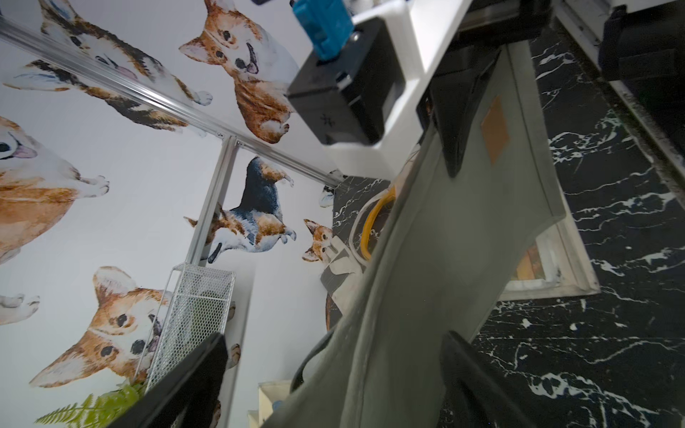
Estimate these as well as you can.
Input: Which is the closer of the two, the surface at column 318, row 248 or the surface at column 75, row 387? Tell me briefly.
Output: the surface at column 75, row 387
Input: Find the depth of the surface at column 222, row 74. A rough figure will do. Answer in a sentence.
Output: Its depth is about 64 centimetres.
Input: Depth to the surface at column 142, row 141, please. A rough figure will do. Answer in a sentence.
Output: I'd say 65 centimetres.
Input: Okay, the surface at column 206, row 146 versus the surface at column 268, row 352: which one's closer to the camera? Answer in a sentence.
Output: The surface at column 268, row 352 is nearer the lens.
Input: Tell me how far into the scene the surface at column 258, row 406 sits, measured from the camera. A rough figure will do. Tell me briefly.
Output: 58 centimetres or so.
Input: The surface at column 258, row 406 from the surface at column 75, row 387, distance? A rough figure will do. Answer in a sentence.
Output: I'd say 35 centimetres.
